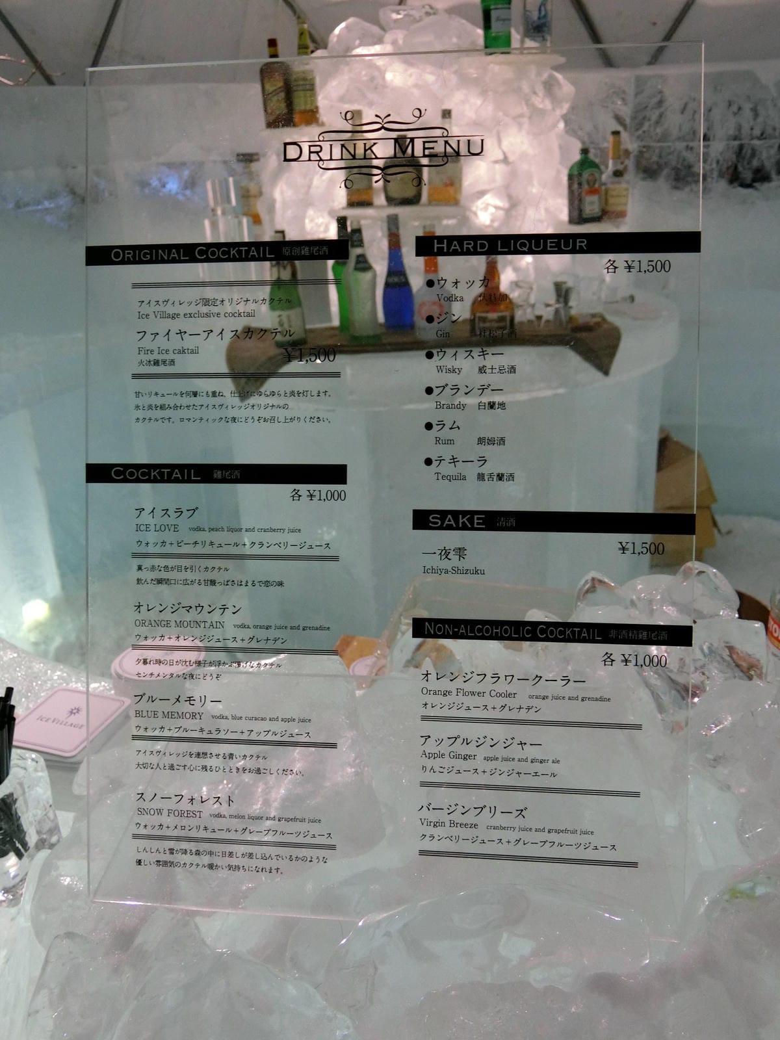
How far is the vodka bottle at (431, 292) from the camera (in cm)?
213.5
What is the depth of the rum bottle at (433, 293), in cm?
213.5
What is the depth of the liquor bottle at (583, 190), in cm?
282.1
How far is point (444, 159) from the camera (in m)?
2.28
